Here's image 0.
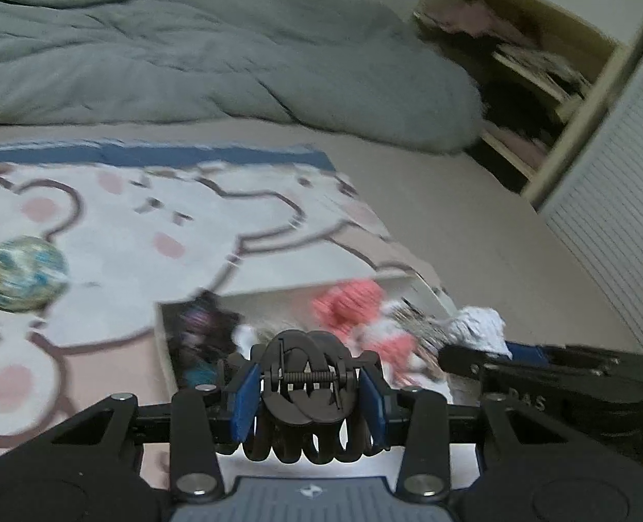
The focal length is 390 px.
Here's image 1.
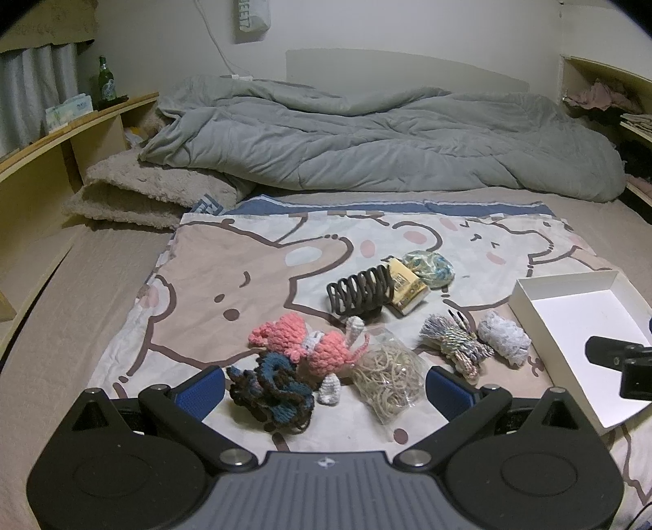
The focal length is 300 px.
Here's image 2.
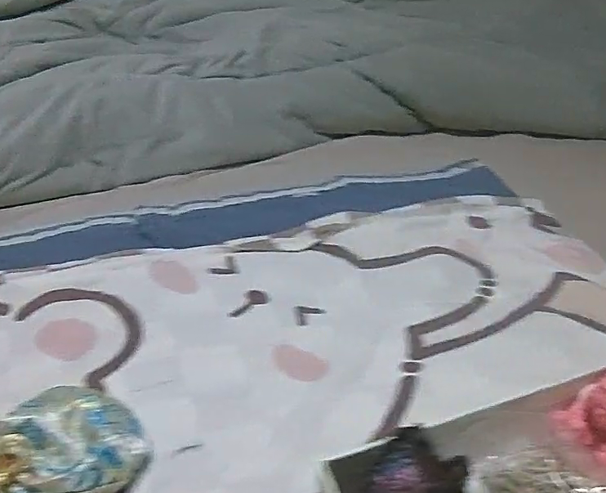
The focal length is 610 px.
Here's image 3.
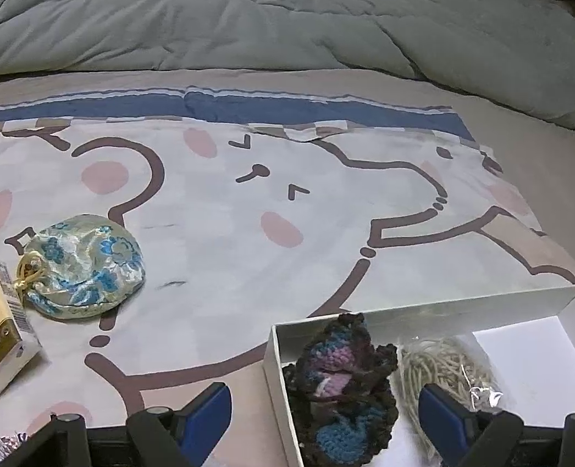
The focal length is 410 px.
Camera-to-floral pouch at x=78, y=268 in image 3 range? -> The z-distance from the camera to the floral pouch at x=78, y=268 in image 3 is 25.9 cm.
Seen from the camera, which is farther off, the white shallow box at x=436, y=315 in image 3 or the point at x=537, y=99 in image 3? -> Seen from the camera, of the white shallow box at x=436, y=315 in image 3 and the point at x=537, y=99 in image 3 the further one is the point at x=537, y=99 in image 3.
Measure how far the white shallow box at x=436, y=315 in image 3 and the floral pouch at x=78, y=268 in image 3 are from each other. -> The vector from the white shallow box at x=436, y=315 in image 3 to the floral pouch at x=78, y=268 in image 3 has a length of 26.0 cm.
